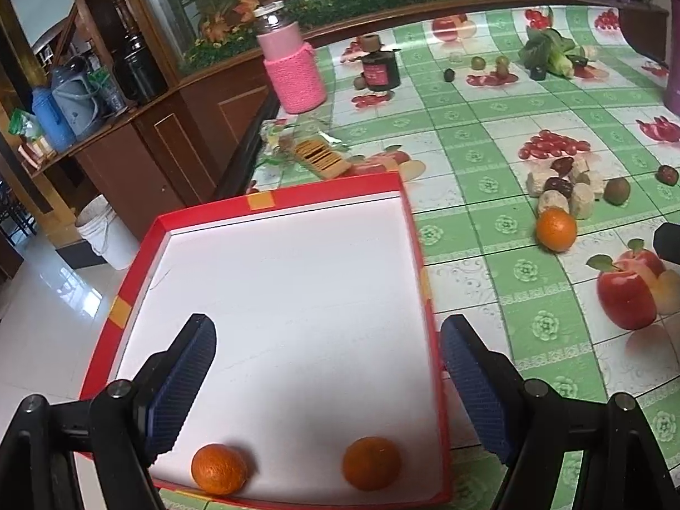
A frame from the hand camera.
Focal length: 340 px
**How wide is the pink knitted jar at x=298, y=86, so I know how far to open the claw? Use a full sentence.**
The width of the pink knitted jar at x=298, y=86 is 3.0 inches.

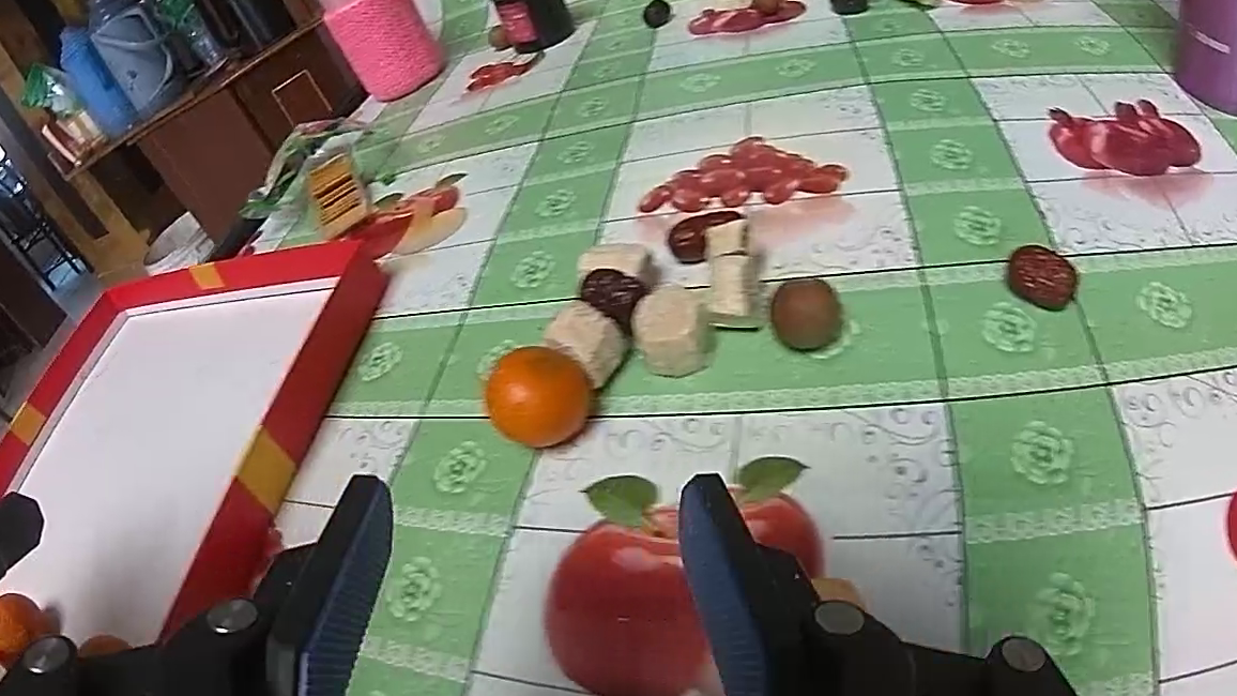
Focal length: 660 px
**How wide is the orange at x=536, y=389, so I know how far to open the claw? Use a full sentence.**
The width of the orange at x=536, y=389 is 1.4 inches.

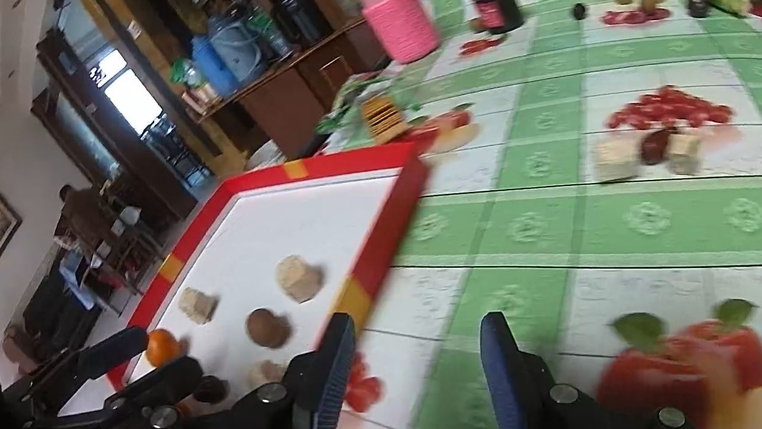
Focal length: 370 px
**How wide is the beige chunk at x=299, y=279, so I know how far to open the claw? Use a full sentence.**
The width of the beige chunk at x=299, y=279 is 1.2 inches.

